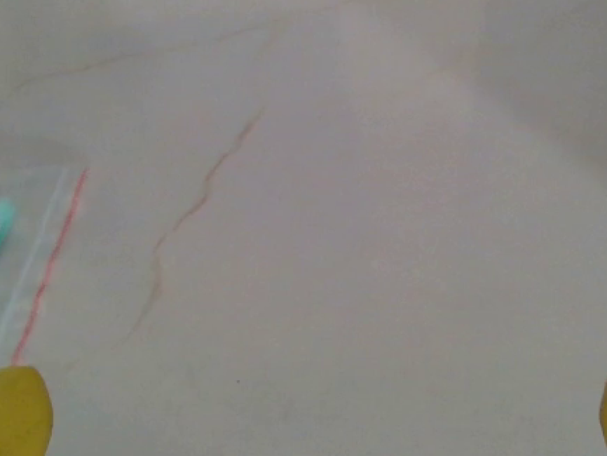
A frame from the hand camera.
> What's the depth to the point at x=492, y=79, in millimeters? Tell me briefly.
The point at x=492, y=79 is at a depth of 222 millimeters.
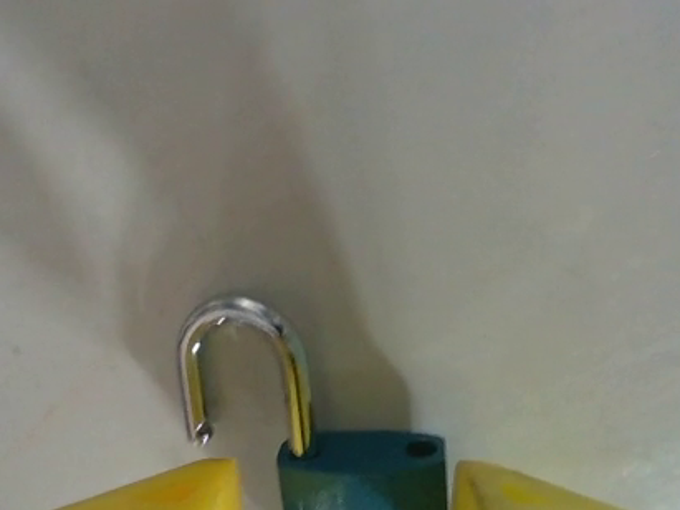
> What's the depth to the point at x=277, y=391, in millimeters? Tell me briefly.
The point at x=277, y=391 is at a depth of 102 millimeters.
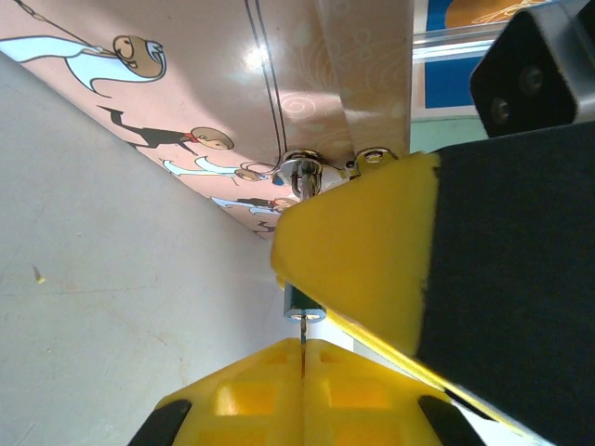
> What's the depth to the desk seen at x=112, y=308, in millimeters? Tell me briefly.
The desk seen at x=112, y=308 is at a depth of 109 millimeters.
